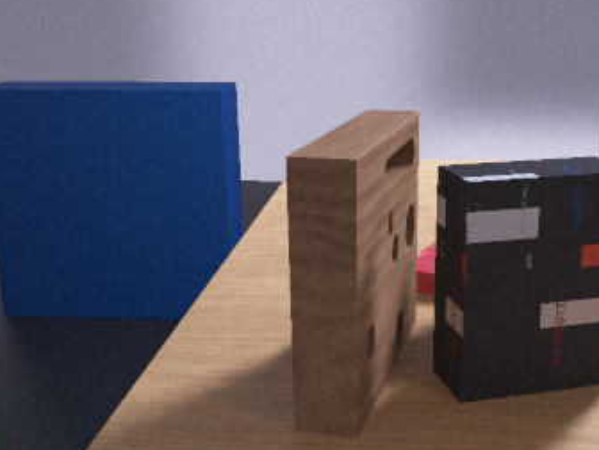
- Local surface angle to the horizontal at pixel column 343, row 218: 90°
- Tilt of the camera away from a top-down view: 75°
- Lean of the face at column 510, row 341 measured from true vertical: 0°
